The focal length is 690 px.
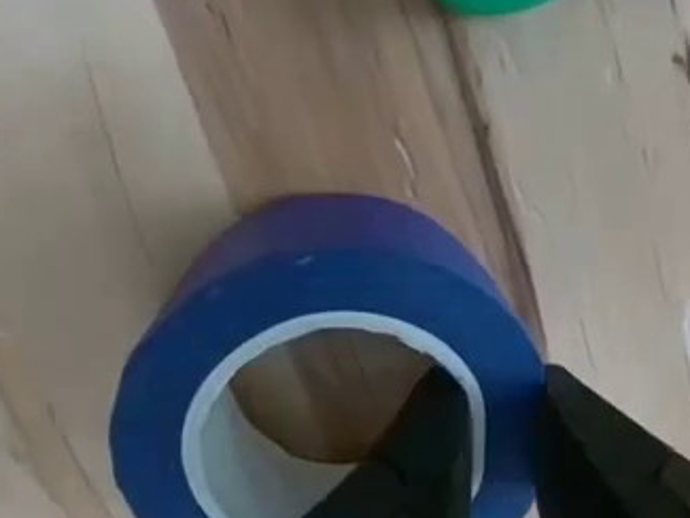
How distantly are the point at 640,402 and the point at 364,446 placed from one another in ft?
0.171

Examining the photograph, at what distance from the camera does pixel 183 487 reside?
97 millimetres

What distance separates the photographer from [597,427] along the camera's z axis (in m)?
0.077

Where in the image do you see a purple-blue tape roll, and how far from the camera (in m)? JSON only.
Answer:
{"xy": [321, 381], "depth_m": 0.122}

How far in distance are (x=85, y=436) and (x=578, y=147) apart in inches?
4.01

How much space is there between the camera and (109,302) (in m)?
0.123

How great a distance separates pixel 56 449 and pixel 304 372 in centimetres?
5.1

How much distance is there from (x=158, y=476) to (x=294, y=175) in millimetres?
49

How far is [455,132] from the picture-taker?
0.349ft

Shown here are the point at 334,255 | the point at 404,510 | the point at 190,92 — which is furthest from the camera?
the point at 190,92

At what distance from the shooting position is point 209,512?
3.90 inches

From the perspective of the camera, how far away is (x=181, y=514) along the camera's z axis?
0.324 ft

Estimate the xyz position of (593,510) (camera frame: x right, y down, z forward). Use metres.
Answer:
(0.025, 0.025, 0.066)

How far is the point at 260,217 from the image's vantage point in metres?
0.109

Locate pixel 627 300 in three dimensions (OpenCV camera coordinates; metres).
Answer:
(0.050, 0.007, 0.114)

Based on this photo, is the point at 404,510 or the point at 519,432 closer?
the point at 404,510

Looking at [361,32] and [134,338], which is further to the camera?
[134,338]

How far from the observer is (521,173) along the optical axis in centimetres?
10.8
